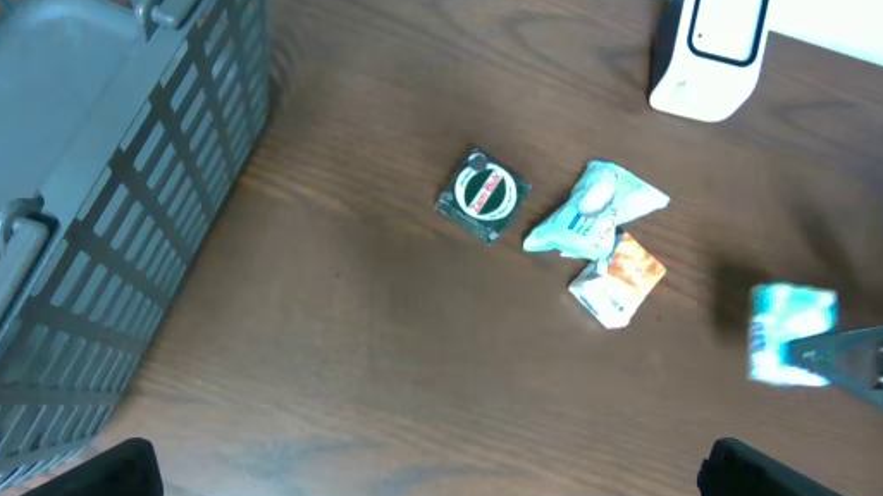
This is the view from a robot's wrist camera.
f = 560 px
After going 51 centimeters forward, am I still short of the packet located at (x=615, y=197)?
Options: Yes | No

No

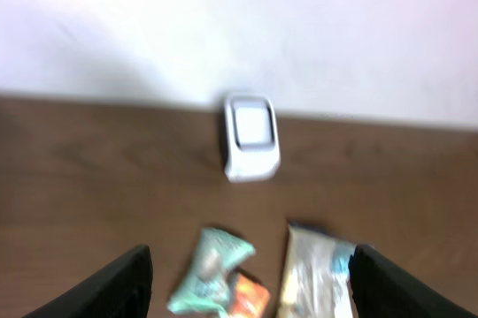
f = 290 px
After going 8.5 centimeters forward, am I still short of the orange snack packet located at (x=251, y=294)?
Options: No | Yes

Yes

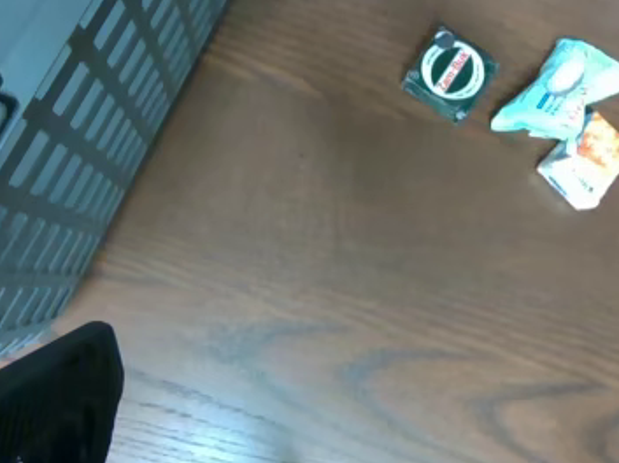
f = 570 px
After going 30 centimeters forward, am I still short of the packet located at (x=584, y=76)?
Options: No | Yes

Yes

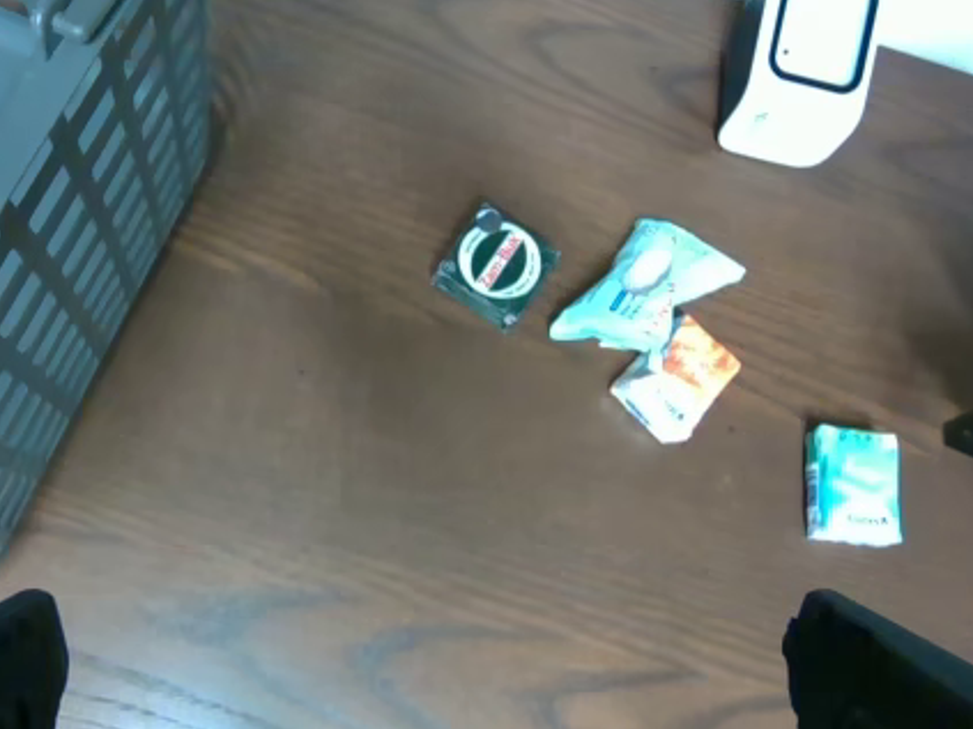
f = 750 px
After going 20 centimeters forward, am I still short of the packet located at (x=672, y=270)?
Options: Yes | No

Yes

